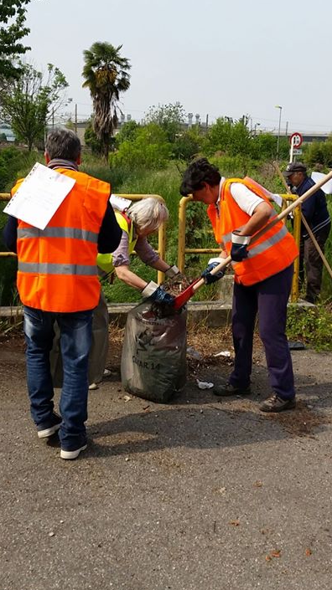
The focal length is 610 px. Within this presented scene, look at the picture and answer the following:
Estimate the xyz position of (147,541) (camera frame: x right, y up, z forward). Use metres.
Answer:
(-0.08, -1.03, 2.61)

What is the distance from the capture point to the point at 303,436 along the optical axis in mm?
3640

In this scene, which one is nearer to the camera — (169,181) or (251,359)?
(251,359)

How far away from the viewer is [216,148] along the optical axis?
3818 cm

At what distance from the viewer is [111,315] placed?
533 cm

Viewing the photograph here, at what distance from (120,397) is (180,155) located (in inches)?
1270

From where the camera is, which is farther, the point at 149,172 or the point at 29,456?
the point at 149,172

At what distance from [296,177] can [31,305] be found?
16.2 ft

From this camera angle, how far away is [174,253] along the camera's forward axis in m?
8.21

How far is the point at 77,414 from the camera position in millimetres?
3103

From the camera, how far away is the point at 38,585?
2316mm

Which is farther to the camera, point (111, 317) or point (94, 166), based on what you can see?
point (94, 166)

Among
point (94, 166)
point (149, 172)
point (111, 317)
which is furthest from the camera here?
point (94, 166)

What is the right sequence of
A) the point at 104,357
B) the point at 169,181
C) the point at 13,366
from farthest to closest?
the point at 169,181 > the point at 13,366 > the point at 104,357

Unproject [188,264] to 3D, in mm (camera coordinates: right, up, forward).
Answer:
(279, 381, 7675)

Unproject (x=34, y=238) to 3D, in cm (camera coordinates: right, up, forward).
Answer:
(-64, 27, 297)

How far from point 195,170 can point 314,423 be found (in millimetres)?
1730

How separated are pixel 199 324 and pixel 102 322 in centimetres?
196

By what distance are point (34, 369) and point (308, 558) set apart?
62.0 inches

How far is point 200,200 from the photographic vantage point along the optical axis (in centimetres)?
393

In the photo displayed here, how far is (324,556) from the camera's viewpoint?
8.48 feet

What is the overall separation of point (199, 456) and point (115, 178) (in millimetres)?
14553

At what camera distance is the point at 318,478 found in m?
3.18
